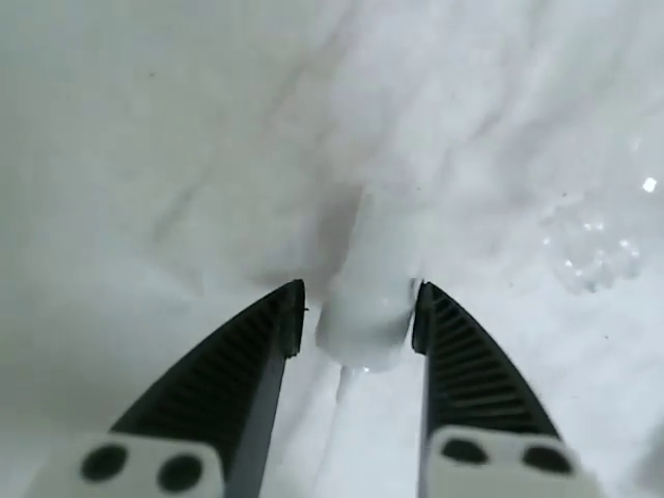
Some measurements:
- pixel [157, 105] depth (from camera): 5 in
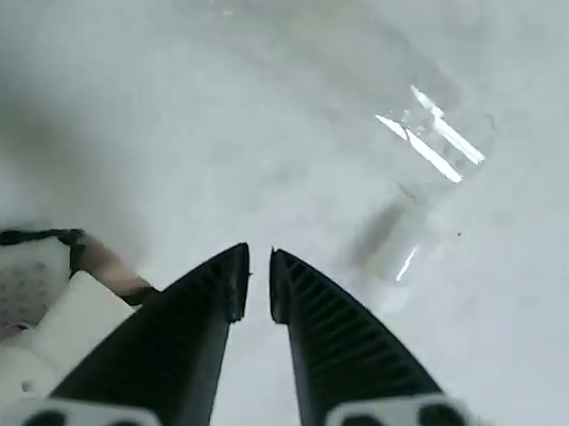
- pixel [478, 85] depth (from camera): 7 in
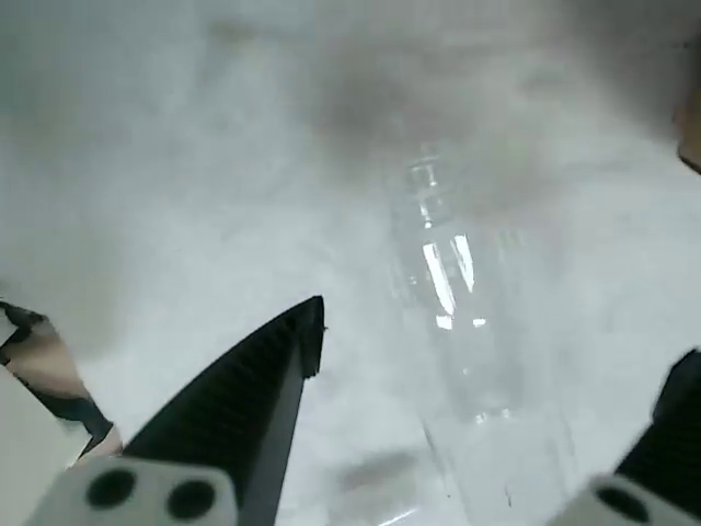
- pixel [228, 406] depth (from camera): 4 in
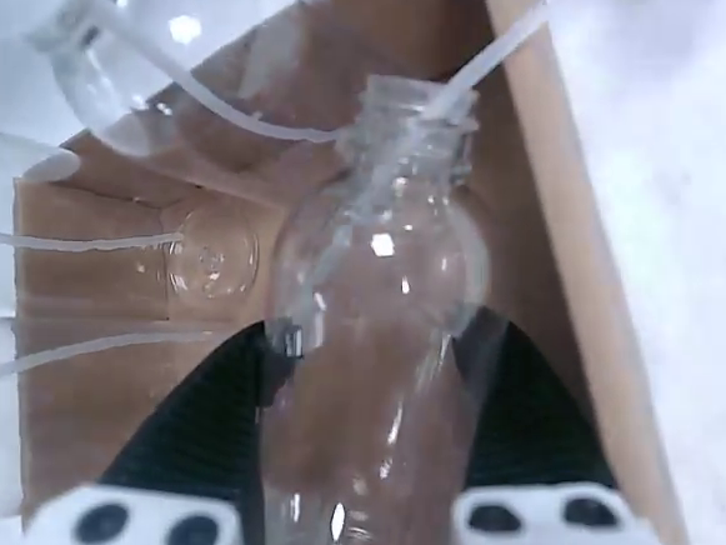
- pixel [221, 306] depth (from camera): 8 in
